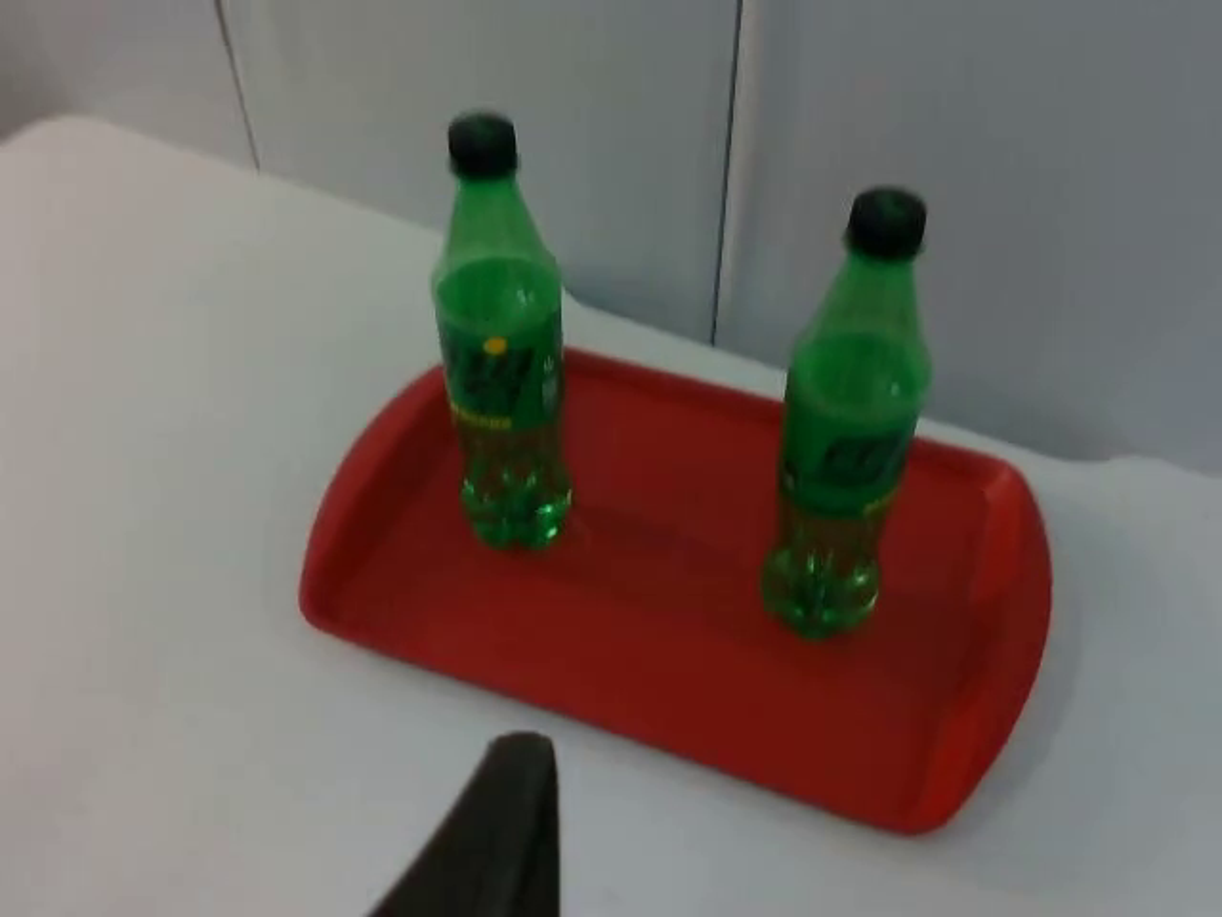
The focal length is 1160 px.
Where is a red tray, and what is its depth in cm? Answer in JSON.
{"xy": [634, 629], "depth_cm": 61.4}
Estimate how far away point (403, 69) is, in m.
0.793
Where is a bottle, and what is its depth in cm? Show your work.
Pixel: (860, 367)
Edge pixels: (786, 395), (914, 427)
Span in the image = √((914 - 786)² + (427 - 395)²) = 132 px
Physical span ≈ 5.7 cm
Distance from the camera = focal length × physical span / span in the image = 1160 × 5.7 / 132 = 50.1 cm
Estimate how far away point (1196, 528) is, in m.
0.667
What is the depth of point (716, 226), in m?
0.755
